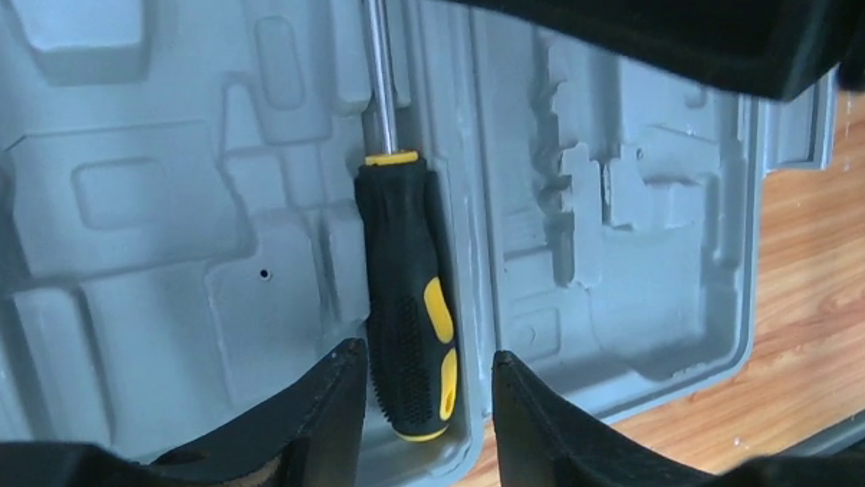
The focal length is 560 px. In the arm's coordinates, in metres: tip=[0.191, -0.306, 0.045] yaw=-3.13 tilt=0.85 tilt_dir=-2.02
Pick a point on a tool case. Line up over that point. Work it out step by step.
Tool case: pixel (167, 92)
Where the gripper would land: (418, 355)
Gap right in the image: about -0.060 m
Gap up in the image: about 0.067 m
Image right, in the arm's axes = (cos(yaw), sin(yaw)) = (cos(-3.13), sin(-3.13)) = (-1.000, -0.012)
Image up, in the arm's axes = (-sin(yaw), cos(yaw)) = (0.012, -1.000)
Move = gap right * image right + gap up * image up = -0.060 * (-1.000, -0.012) + 0.067 * (0.012, -1.000) = (0.061, -0.066) m
Target = tip + move = (0.191, -0.306) + (0.061, -0.066) = (0.252, -0.372) m
Distance to move = sqrt(0.061^2 + (-0.066)^2) = 0.090 m
Lined up before the move (within 0.02 m)? 0.090 >= 0.02, so no
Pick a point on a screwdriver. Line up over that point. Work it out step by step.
Screwdriver: pixel (410, 325)
Where the gripper would land: (418, 355)
Gap right in the image: about -0.002 m
Gap up in the image: about 0.009 m
Image right, in the arm's axes = (cos(yaw), sin(yaw)) = (cos(-3.13), sin(-3.13)) = (-1.000, -0.012)
Image up, in the arm's axes = (-sin(yaw), cos(yaw)) = (0.012, -1.000)
Move = gap right * image right + gap up * image up = -0.002 * (-1.000, -0.012) + 0.009 * (0.012, -1.000) = (0.002, -0.009) m
Target = tip + move = (0.191, -0.306) + (0.002, -0.009) = (0.193, -0.315) m
Distance to move = sqrt(0.002^2 + (-0.009)^2) = 0.009 m
Lined up before the move (within 0.02 m)? 0.009 < 0.02, so yes
